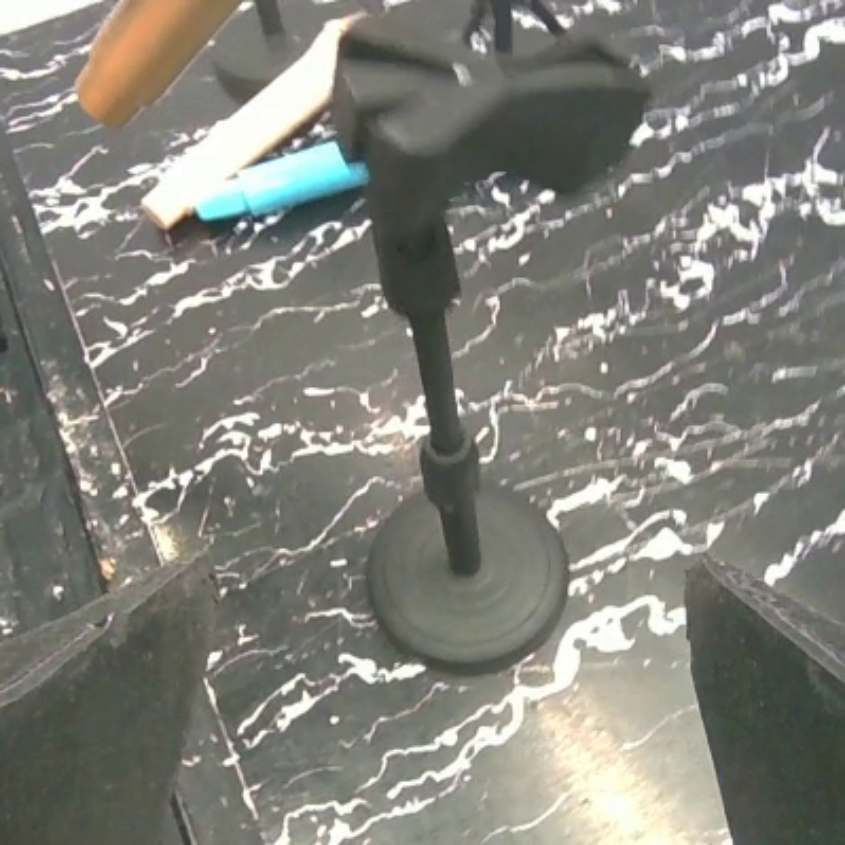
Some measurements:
* **TCP advance needed to reach the gold-bronze microphone located at (168, 15):** 23.7 centimetres.
* **fingertips to the round-based stand located at (464, 623) along approach axis:** 13.5 centimetres.
* **the gold-bronze microphone located at (168, 15) sideways distance from gripper:** 10.3 centimetres to the left.
